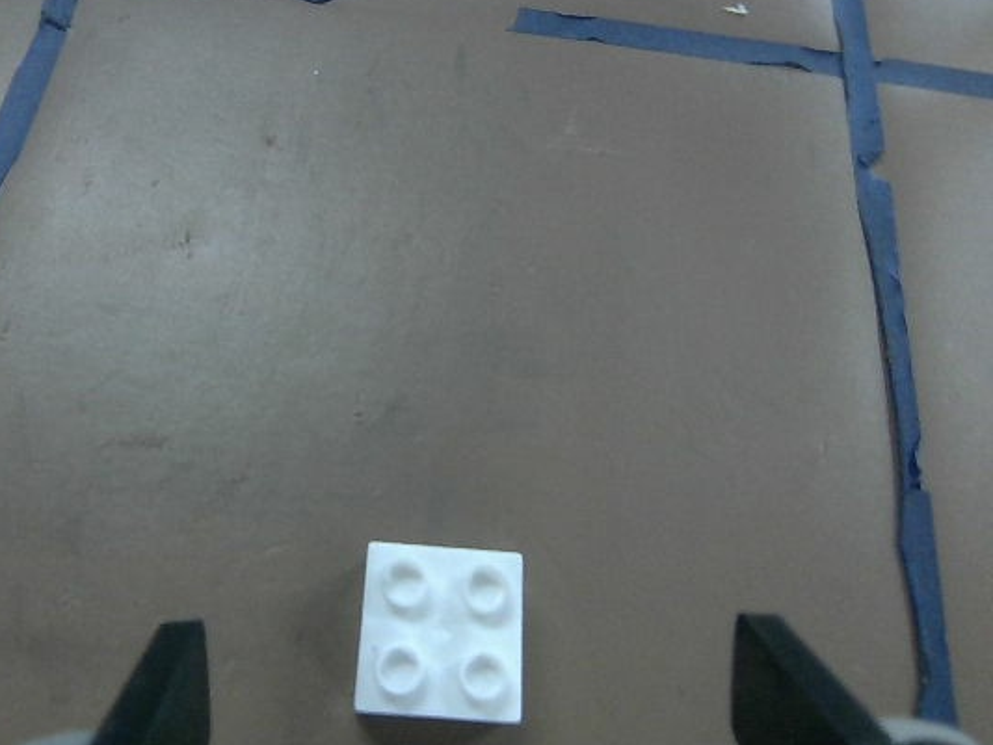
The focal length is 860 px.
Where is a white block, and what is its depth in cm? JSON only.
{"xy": [441, 608], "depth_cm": 16.9}
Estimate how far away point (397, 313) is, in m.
0.219
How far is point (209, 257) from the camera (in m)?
0.223
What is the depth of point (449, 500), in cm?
19.9
